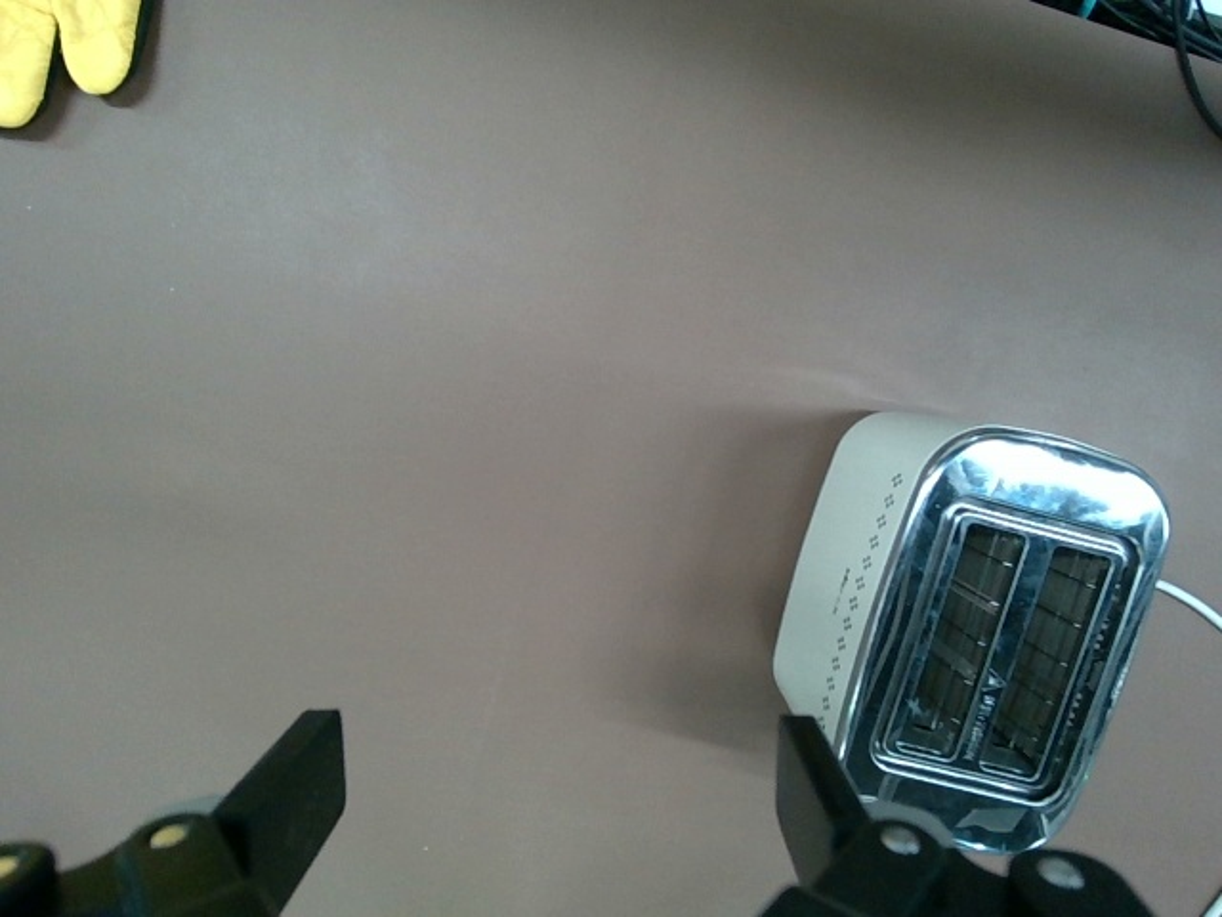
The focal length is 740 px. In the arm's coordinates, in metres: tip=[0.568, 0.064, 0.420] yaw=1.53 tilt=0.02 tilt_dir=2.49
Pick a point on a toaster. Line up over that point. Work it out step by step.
Toaster: at (984, 631)
Spot straight below the gripper: (590, 484)
Offset right in the image ≈ 0.228 m
Offset up in the image ≈ -0.067 m
Image right, in the arm's axes = (cos(yaw), sin(yaw)) = (cos(1.53), sin(1.53)) = (0.041, 0.999)
Image up, in the arm's axes = (-sin(yaw), cos(yaw)) = (-0.999, 0.041)
Move = offset right * image right + offset up * image up = 0.228 * (0.041, 0.999) + (-0.067) * (-0.999, 0.041) = (0.076, 0.225) m
Target = tip + move = (0.568, 0.064) + (0.076, 0.225) = (0.644, 0.289) m
Distance to move = sqrt(0.076^2 + 0.225^2) = 0.237 m
Lined up before the move (within 0.02 m)? 0.237 >= 0.02, so no
